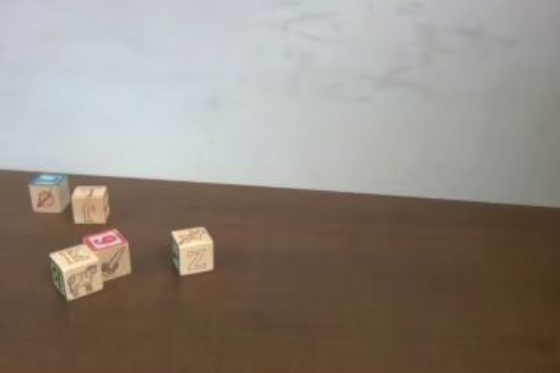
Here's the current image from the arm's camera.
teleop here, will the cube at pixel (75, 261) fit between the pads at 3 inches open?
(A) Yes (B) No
A
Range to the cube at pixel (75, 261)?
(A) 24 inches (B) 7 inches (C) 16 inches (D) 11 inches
C
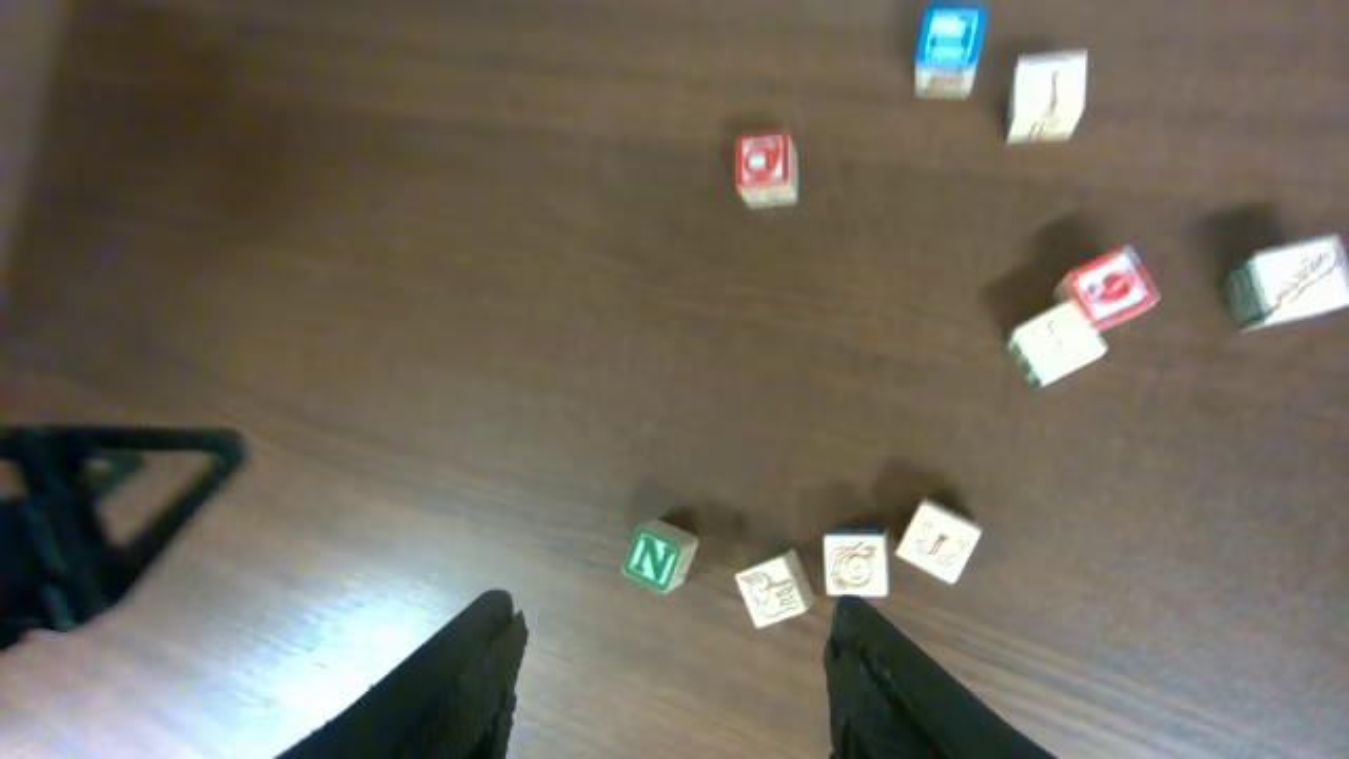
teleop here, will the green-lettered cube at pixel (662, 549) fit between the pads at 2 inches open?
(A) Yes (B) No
A
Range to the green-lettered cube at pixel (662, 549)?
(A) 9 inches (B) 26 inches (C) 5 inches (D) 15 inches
D
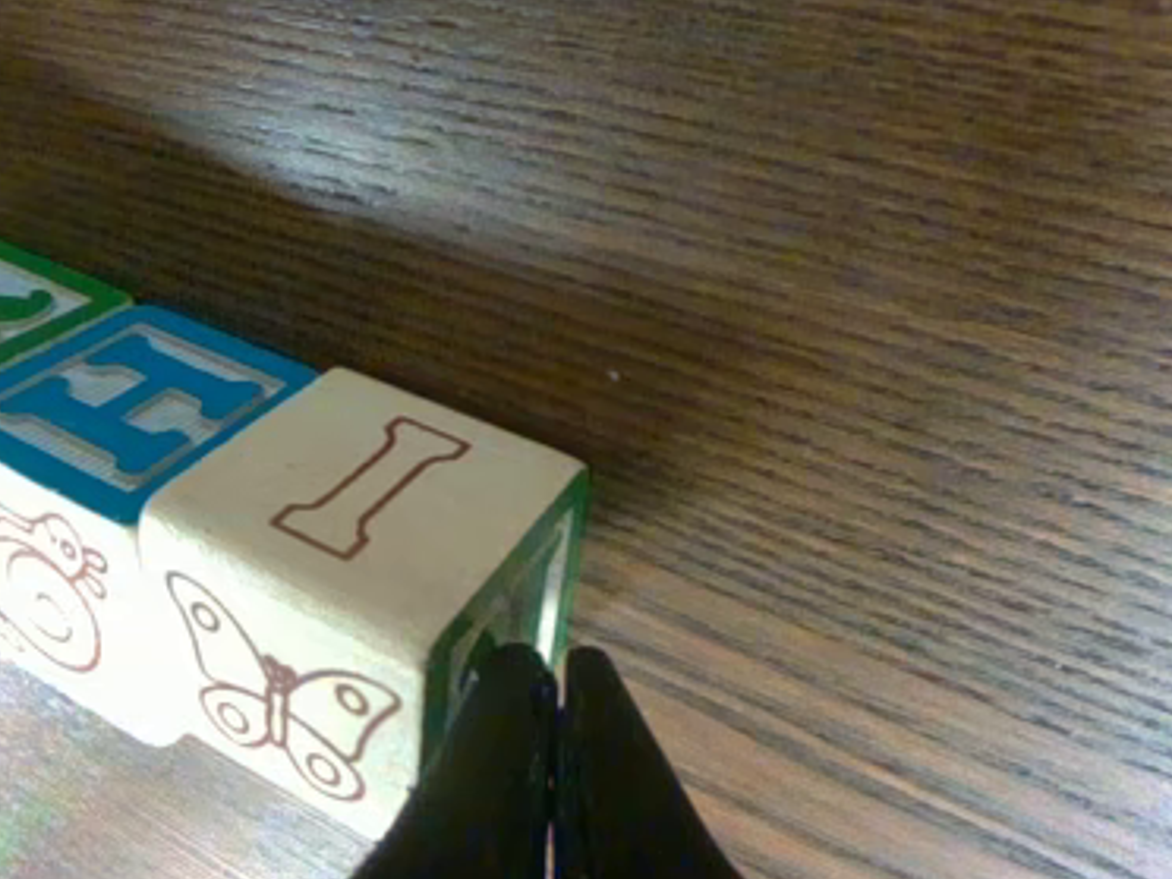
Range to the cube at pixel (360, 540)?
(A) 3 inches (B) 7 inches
A
